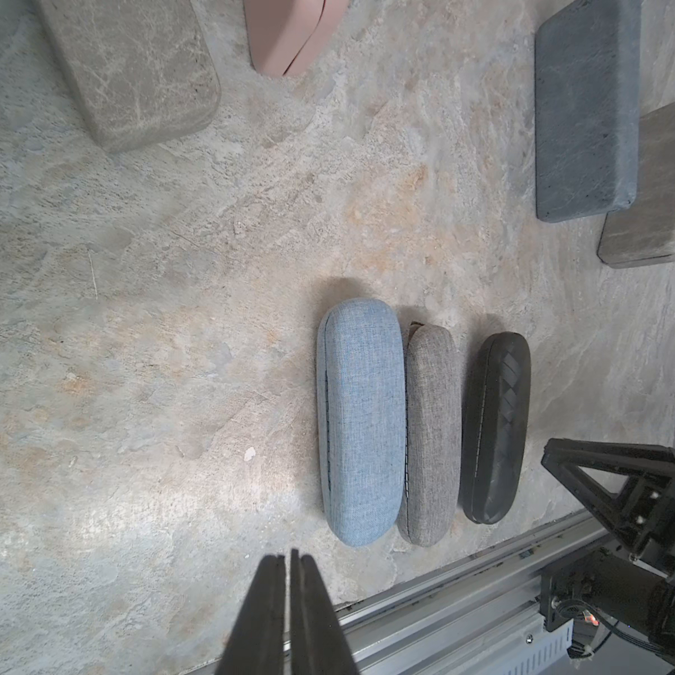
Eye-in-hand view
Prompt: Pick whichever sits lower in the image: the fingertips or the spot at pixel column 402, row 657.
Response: the spot at pixel column 402, row 657

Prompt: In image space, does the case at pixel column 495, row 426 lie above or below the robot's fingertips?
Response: above

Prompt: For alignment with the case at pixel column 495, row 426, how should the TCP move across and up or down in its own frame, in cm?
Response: 16.4 cm right, 9.6 cm down

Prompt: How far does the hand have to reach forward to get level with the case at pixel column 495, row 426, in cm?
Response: 18.2 cm

